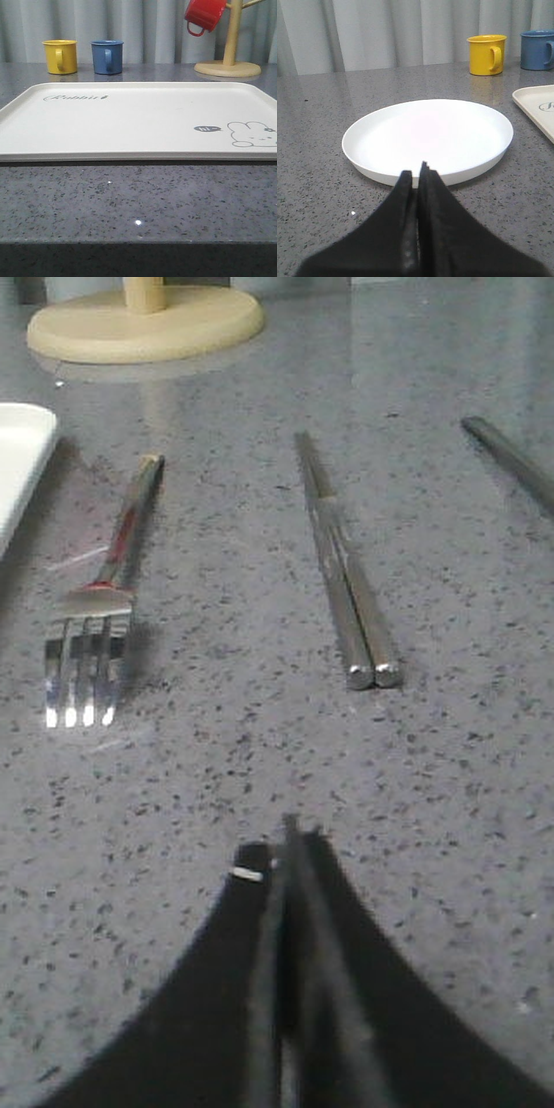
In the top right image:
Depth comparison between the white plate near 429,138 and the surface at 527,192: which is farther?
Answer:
The farther one is the white plate near 429,138.
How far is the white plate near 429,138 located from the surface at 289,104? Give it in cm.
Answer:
Around 30.5 centimetres.
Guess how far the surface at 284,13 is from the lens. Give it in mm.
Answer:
640 millimetres or so.
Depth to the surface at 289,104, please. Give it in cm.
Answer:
I'd say 51.2 centimetres.
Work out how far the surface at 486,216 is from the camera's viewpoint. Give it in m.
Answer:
0.213 metres from the camera.
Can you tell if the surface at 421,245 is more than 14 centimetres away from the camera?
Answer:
No.
